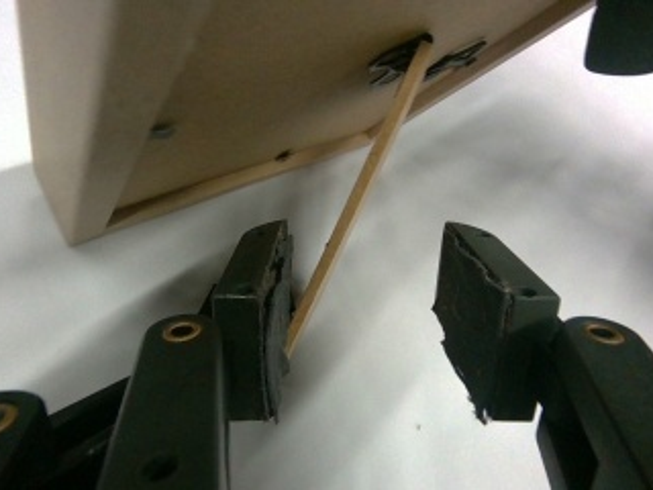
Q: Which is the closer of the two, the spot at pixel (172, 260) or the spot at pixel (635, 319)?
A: The spot at pixel (172, 260)
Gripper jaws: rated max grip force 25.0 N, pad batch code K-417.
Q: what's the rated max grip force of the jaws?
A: The jaws are rated for a max grip force of 25.0 N.
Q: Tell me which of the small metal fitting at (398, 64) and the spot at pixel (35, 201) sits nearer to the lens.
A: The small metal fitting at (398, 64)
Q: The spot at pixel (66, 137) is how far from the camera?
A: 7.8 centimetres
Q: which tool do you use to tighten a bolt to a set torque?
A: A torque wrench
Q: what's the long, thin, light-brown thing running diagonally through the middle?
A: A thin stick, likely wooden
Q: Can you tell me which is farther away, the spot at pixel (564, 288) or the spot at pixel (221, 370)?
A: The spot at pixel (564, 288)
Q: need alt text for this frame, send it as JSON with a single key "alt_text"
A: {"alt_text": "Black gripper jaws open around a thin stick that leans up to a brown panel on a white surface"}
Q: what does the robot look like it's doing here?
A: It seems to be lining up its open gripper to grasp or let go of the thin stick by the brown panel.
